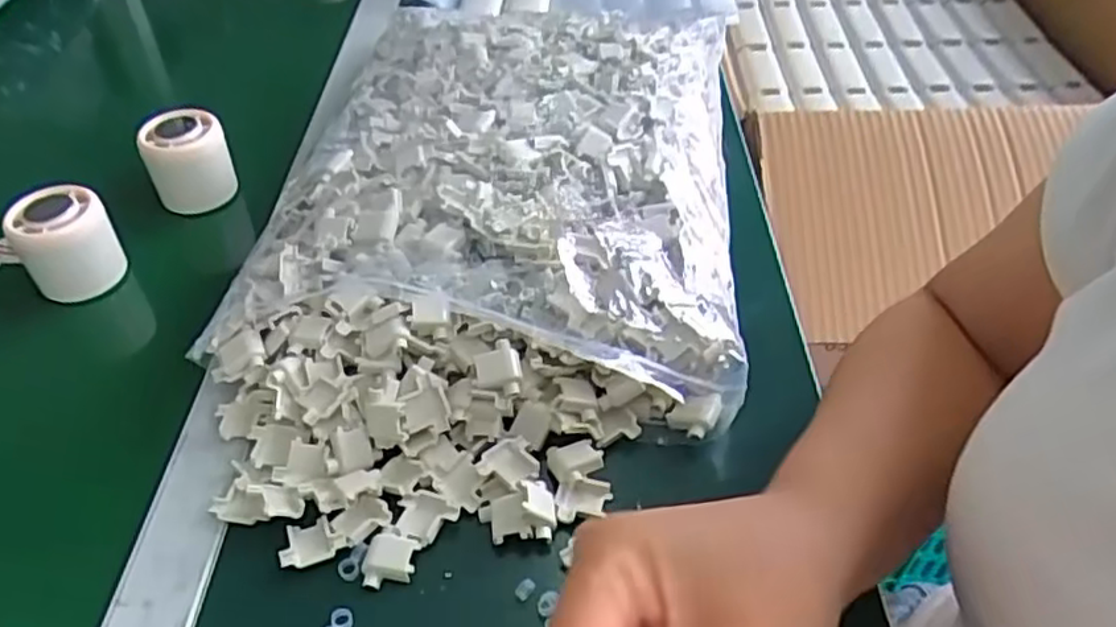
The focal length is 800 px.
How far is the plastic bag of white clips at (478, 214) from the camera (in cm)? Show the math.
Endpoints: (195, 346), (744, 346)
Real size ≈ 36.5 cm
Size in pixels = 744 − 195 = 549 px
Distance = focal length × real size ÷ size in pixels = 800 × 36.5 ÷ 549 = 53.2 cm
